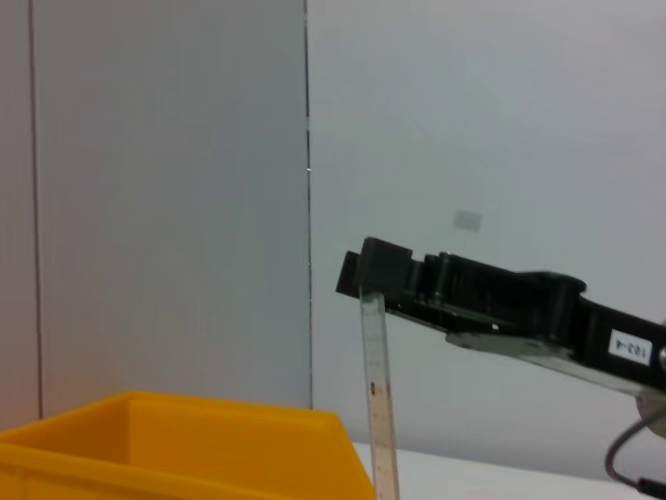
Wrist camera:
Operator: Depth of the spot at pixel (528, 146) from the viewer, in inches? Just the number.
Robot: 27.3
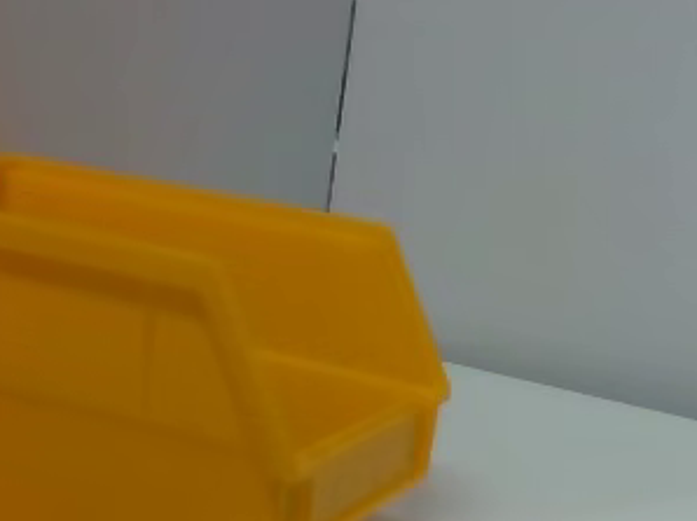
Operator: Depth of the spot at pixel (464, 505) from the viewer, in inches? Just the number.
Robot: 24.0
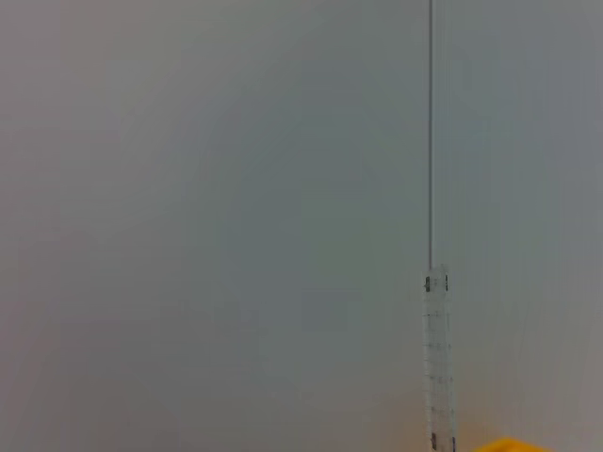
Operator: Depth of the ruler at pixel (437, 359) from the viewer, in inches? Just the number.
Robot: 16.1
